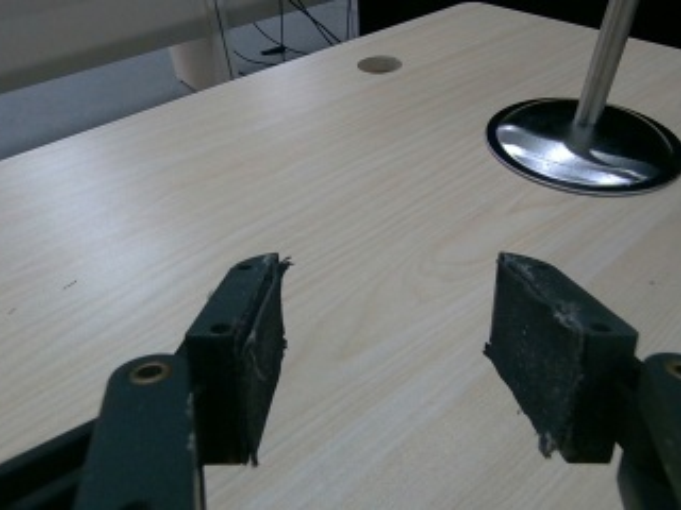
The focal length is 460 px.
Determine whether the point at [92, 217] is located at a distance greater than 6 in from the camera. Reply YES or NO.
YES.

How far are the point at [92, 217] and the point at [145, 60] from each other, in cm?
~227.7 cm.

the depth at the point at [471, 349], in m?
~0.228 m.

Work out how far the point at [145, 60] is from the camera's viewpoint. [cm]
~225.6 cm.

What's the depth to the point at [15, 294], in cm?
~27.5 cm.

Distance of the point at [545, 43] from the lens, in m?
~0.512 m.

